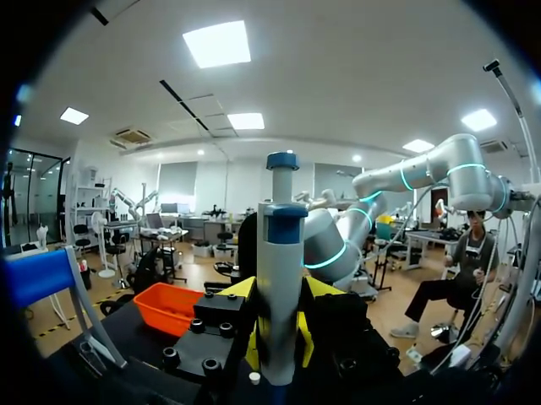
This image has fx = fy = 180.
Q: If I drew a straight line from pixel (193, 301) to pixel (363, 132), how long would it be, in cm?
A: ~367.0cm
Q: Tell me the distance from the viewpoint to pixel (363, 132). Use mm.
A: ~2998mm
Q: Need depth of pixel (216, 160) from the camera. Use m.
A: ~5.175m
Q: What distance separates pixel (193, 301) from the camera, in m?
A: ~0.471m
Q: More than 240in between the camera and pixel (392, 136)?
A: no
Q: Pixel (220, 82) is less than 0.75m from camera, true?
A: no
